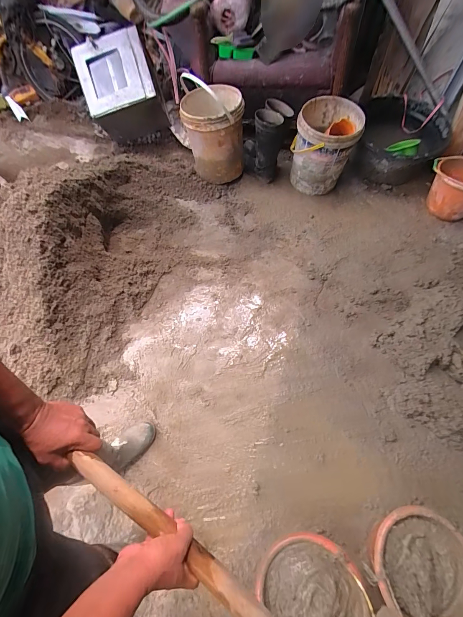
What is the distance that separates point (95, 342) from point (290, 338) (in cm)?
82.7

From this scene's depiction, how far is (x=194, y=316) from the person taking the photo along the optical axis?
1.371m

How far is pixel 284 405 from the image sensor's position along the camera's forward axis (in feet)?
3.936

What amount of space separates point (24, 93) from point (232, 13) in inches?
59.57

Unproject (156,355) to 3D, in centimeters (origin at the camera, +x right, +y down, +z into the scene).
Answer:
(-31.8, 19.7, 128.1)

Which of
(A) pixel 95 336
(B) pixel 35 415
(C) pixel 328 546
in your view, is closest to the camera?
(B) pixel 35 415

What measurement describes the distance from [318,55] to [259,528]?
2.028m

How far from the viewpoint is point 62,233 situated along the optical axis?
3.874 feet

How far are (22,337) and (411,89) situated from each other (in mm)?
2342

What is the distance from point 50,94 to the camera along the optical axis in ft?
6.417

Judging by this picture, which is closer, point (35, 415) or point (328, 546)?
point (35, 415)

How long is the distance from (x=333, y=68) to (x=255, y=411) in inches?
63.33

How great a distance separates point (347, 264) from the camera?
1.495 m

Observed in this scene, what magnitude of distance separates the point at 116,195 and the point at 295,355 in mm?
1165

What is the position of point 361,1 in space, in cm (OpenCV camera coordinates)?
(53.6, -126.7, 125.0)

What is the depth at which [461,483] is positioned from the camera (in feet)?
3.533

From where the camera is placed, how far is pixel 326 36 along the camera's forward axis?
1393 mm

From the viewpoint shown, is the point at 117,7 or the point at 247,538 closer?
the point at 247,538

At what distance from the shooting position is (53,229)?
1144mm

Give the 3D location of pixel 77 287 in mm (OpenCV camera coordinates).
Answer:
(-634, -85, 1250)

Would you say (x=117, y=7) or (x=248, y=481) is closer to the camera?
(x=248, y=481)

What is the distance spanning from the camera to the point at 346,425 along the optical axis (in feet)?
3.818

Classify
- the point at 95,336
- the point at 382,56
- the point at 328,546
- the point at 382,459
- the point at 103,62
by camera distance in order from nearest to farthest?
the point at 328,546, the point at 382,459, the point at 95,336, the point at 103,62, the point at 382,56
